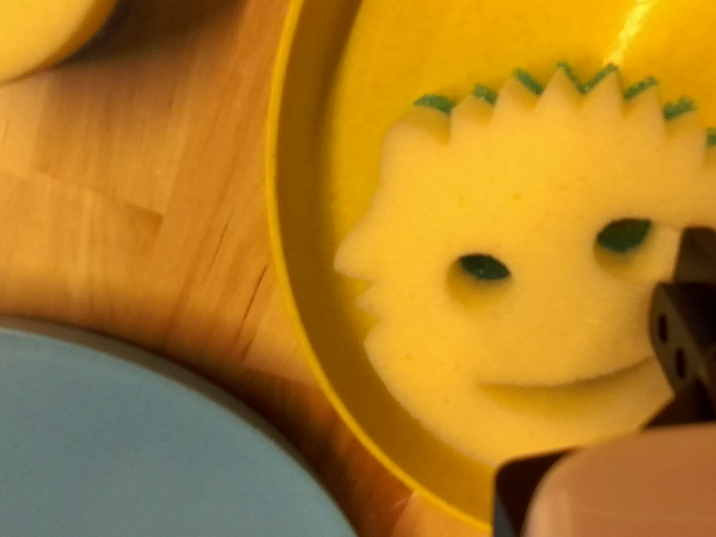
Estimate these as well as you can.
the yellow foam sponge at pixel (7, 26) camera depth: 145 mm
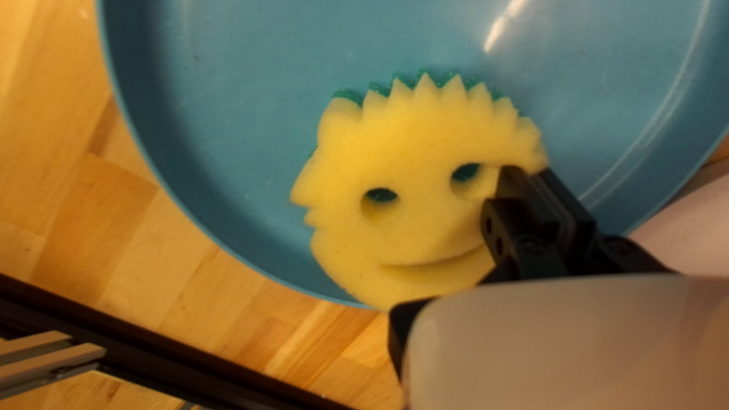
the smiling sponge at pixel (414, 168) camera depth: 148 mm
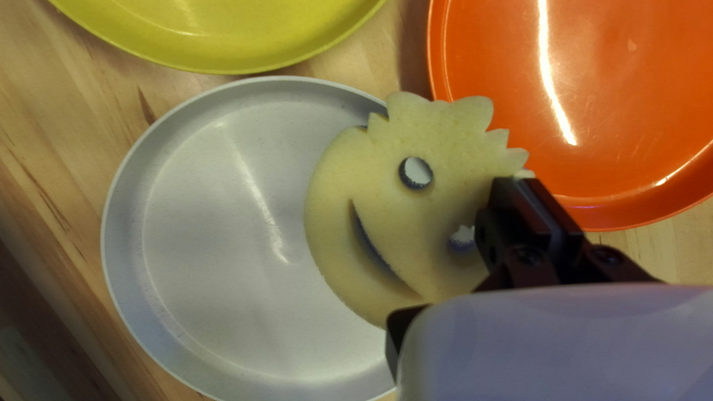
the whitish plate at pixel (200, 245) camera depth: 283 mm
